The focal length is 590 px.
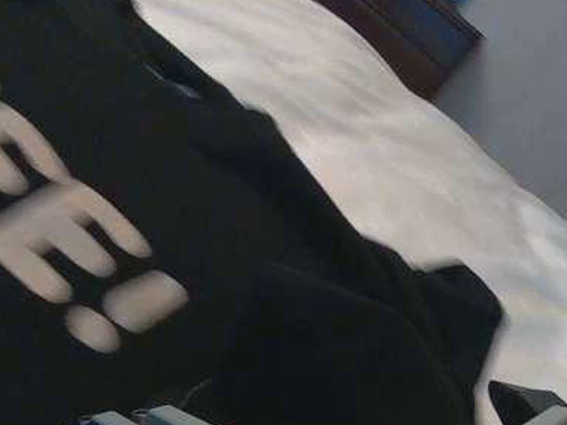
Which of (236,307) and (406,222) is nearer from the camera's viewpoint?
(236,307)

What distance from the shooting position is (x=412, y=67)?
278.6cm

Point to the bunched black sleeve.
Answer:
[346, 327]

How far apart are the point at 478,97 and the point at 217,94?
10.093ft

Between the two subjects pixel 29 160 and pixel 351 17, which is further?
pixel 351 17

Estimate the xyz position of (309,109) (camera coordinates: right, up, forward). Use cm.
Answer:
(2.5, 9.3, 54.4)

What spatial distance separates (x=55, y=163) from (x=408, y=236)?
0.886 feet

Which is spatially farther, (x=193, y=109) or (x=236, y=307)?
(x=193, y=109)

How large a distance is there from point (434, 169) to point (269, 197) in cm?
44.3

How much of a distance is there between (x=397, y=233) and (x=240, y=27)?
0.317 m

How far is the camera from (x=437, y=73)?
9.062 feet

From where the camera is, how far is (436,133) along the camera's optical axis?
0.981 metres

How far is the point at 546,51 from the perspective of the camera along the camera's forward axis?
3.026 meters

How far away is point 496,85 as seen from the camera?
10.290 feet

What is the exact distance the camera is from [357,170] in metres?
0.487

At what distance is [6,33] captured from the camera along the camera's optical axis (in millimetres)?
275

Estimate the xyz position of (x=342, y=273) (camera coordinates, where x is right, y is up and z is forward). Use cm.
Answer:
(3.0, -3.1, 29.6)

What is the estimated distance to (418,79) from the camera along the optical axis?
2792mm
